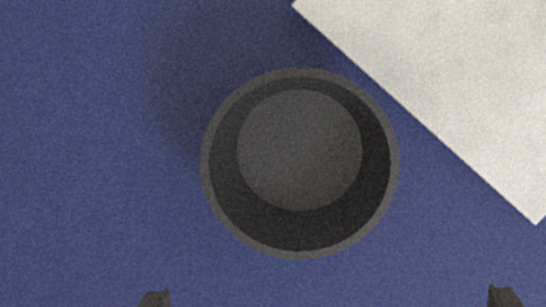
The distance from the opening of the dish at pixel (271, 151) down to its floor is 0.025 metres.
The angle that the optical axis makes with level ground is 75 degrees.
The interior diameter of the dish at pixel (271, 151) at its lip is 0.073 metres.
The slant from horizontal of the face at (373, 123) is 70 degrees.
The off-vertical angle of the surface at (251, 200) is 23 degrees.
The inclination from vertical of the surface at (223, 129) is 20 degrees.
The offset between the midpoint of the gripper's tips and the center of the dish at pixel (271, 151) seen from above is 0.007 metres.
